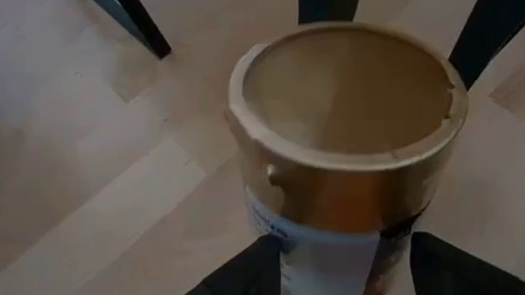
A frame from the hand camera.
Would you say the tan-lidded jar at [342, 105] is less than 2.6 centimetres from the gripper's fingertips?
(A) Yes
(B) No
(B) No
